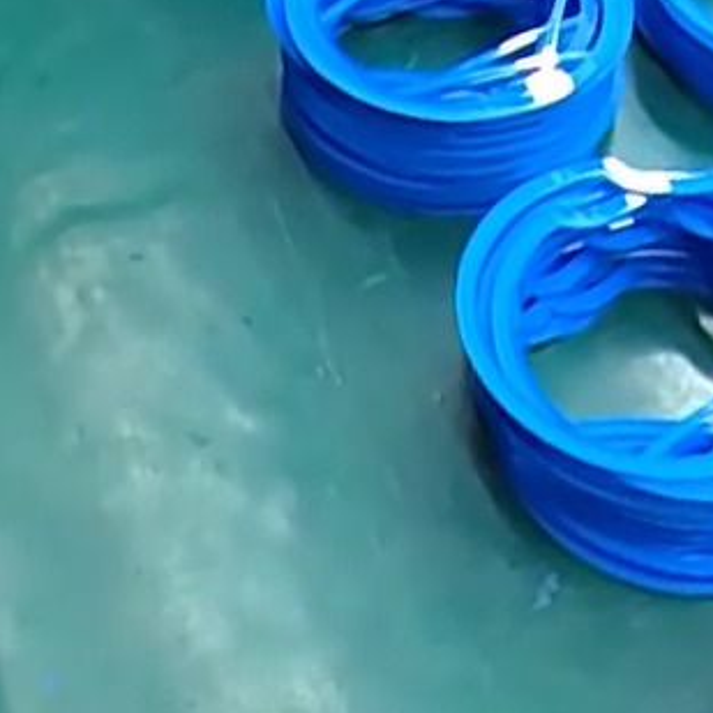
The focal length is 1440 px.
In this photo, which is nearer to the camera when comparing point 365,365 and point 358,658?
point 358,658

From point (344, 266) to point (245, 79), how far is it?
0.256 ft

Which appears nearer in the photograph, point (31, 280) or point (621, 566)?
point (621, 566)

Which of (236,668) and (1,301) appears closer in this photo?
(236,668)

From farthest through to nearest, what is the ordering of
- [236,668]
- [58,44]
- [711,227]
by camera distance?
[58,44]
[711,227]
[236,668]

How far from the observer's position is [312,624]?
33.1 cm

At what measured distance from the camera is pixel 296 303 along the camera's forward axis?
0.384 m

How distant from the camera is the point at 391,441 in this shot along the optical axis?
1.169 feet

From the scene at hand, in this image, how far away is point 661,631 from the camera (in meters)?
0.331

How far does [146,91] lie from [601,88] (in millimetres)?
137

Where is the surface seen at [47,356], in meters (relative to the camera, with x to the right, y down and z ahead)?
(-0.078, 0.000, 0.373)

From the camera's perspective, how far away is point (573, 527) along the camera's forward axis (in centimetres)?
33.6

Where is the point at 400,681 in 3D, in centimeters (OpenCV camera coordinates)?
(1.0, 7.1, 32.2)

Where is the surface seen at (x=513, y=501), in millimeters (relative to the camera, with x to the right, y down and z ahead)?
(38, 35, 351)

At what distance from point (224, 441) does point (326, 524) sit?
0.113ft

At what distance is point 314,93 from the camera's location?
1.311ft

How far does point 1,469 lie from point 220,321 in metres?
0.066

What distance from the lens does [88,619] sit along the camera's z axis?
33.2cm

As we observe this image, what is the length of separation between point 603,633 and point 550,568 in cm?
2.0

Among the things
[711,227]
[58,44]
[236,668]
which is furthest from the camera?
[58,44]

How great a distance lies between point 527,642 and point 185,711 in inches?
3.01

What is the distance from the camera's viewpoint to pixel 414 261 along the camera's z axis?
1.305 ft

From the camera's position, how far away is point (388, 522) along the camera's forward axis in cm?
34.3
